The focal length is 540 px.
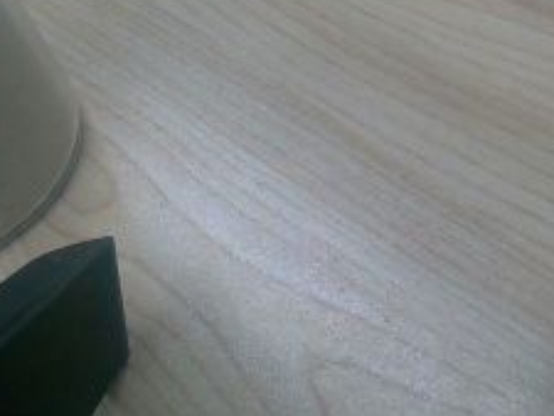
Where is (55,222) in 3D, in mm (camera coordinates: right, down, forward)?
(-43, 3, 109)

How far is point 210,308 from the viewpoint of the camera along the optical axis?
0.317 ft

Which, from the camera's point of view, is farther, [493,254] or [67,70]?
[67,70]

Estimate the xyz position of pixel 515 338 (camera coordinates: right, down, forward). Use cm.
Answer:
(4.1, 2.3, 8.8)

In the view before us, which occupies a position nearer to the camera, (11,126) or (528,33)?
(11,126)

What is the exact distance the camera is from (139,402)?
0.090 meters

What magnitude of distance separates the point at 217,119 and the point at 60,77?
0.032 metres

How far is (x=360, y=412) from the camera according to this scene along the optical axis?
0.085m

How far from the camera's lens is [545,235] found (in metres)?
0.096

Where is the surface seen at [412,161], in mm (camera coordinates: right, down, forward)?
(28, -10, 107)

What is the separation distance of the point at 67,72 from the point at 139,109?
2.1cm

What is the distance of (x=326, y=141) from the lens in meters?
0.111

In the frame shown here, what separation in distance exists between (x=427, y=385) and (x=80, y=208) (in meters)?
0.074

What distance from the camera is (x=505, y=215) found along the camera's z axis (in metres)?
0.099

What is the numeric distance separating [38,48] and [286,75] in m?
0.049

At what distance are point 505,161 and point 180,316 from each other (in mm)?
70

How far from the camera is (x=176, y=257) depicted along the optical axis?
10.2 cm

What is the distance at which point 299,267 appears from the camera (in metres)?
0.099

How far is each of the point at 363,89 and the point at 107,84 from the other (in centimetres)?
5.7

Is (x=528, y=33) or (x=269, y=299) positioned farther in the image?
(x=528, y=33)

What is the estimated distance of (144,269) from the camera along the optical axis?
10.2 centimetres
